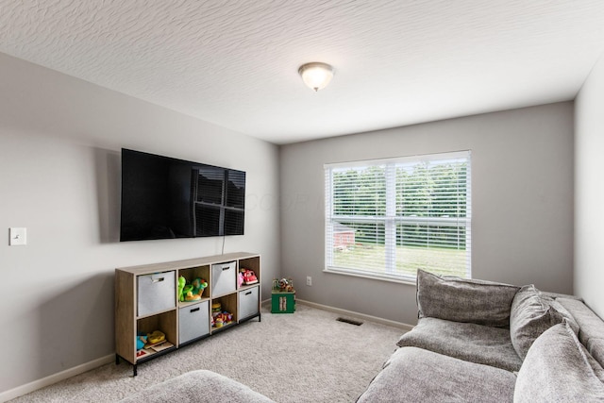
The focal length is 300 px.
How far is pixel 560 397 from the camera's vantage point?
38.7 inches

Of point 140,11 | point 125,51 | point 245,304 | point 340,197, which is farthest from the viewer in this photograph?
point 340,197

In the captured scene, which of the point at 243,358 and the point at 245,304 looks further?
the point at 245,304

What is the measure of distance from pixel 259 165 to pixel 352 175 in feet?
4.30

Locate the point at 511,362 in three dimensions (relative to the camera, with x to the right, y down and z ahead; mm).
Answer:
(1203, 929, 1753)

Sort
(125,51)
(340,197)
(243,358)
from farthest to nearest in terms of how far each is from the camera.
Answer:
(340,197), (243,358), (125,51)

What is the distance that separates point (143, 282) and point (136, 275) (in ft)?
0.37

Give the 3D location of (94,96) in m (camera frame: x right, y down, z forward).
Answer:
(-1.76, -0.89, 2.58)

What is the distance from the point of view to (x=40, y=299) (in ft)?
7.45

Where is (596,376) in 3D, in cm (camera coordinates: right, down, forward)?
(115, 68, 119)

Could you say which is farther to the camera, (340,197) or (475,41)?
(340,197)

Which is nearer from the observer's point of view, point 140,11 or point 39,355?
point 140,11

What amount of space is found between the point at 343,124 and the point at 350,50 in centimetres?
162

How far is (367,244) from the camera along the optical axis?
3.94 metres

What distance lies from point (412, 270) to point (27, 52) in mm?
3950

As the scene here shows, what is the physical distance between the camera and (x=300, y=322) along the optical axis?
3652mm

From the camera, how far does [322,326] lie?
3553 mm

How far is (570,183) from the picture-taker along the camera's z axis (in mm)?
2752

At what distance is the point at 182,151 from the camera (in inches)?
130

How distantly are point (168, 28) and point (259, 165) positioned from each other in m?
2.59

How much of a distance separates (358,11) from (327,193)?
280cm

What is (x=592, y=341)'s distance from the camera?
61.3 inches

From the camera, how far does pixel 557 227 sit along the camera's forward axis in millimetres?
2803
